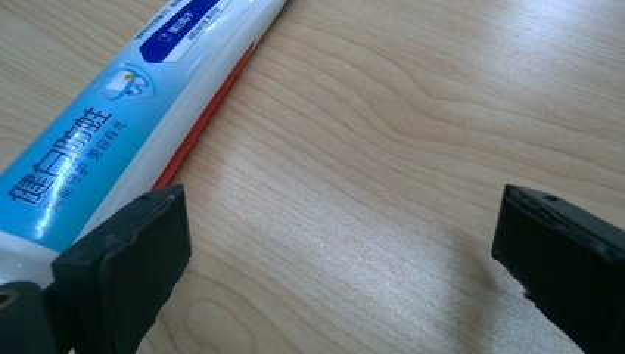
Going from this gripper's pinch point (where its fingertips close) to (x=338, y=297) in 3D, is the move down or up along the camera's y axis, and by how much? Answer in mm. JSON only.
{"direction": "down", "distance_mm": 32}

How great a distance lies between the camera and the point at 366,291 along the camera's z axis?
0.102 meters

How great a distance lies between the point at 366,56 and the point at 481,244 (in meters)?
0.097

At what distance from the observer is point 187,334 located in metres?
0.098

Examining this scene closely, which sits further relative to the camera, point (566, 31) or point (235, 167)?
point (566, 31)

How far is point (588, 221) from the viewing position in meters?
0.067

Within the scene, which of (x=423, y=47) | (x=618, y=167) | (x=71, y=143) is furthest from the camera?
(x=423, y=47)

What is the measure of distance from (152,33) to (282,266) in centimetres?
9.7

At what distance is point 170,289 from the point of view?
7.4 centimetres

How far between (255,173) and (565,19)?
0.566ft

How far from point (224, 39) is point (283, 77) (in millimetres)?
31

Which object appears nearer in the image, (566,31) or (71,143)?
(71,143)

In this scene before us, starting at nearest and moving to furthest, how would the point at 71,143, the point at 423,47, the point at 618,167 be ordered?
the point at 71,143 < the point at 618,167 < the point at 423,47

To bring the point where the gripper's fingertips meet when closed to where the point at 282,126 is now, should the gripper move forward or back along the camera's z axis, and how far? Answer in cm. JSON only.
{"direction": "forward", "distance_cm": 2.3}

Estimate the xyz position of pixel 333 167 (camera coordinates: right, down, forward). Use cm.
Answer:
(0.9, -0.4, 12.4)

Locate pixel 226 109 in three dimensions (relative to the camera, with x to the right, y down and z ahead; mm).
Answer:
(-38, -29, 141)

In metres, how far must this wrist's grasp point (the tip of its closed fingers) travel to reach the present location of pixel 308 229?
0.016

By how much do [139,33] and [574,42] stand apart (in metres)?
0.194

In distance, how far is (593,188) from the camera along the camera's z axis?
0.380 ft

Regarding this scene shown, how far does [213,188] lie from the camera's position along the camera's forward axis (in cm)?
12.2

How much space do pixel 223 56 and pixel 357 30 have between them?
0.074 meters

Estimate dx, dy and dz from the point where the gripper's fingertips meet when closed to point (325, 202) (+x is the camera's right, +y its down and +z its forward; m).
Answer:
(-0.004, 0.003, 0.005)

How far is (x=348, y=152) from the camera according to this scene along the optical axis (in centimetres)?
12.7

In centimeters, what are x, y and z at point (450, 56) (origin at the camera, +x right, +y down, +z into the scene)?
(6.6, -5.7, 15.1)

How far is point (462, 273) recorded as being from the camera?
0.103m

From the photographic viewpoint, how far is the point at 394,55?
153mm

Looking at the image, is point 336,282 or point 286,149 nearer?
point 336,282
